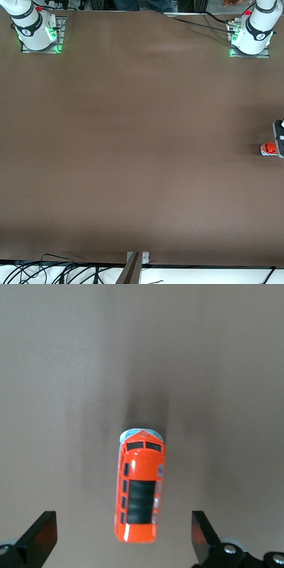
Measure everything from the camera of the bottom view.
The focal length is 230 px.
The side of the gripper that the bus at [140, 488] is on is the right.
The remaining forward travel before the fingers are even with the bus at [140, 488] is 2.7 inches.
